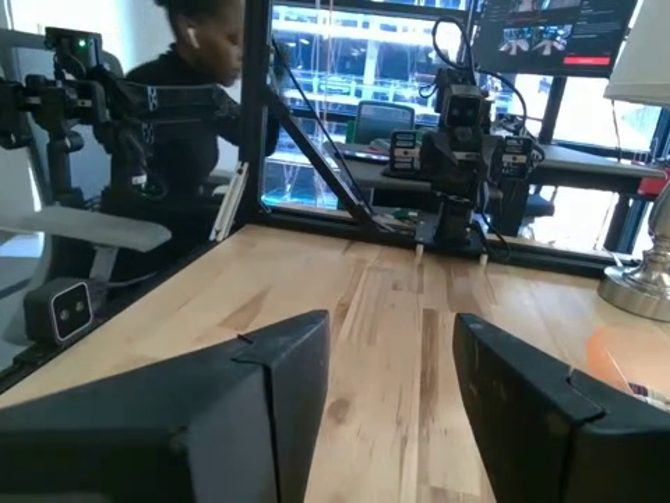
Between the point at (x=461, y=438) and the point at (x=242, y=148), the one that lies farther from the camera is the point at (x=242, y=148).
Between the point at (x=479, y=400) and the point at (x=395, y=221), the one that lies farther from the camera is the point at (x=395, y=221).
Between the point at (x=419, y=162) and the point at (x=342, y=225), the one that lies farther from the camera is the point at (x=342, y=225).
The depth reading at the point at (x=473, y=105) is 0.572 metres.
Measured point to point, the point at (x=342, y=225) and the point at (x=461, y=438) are 0.492 metres apart.
